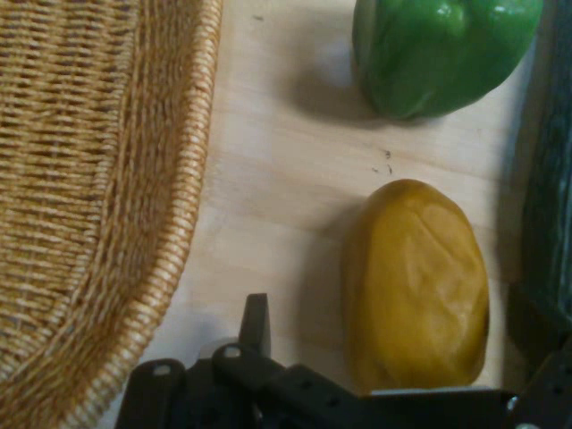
Which is nearest the camera out of point (x=381, y=251) and point (x=278, y=29)?

point (x=381, y=251)

In three-dimensional space, how far apart are the yellow potato at (x=416, y=281) and point (x=506, y=253)? Roughly is fine.

roughly 89mm

Which one is deeper in the image, point (x=369, y=328) or point (x=460, y=127)?

point (x=460, y=127)

At what distance from the camera does the yellow potato at (x=416, y=281) appear? Roughly is fine.

roughly 207mm

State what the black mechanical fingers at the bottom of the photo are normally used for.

They are normally used for gripping and picking up objects.

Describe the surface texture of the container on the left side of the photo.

It has a woven, wicker-like texture.

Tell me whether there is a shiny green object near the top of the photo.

Yes, a shiny green object is near the top of the photo.

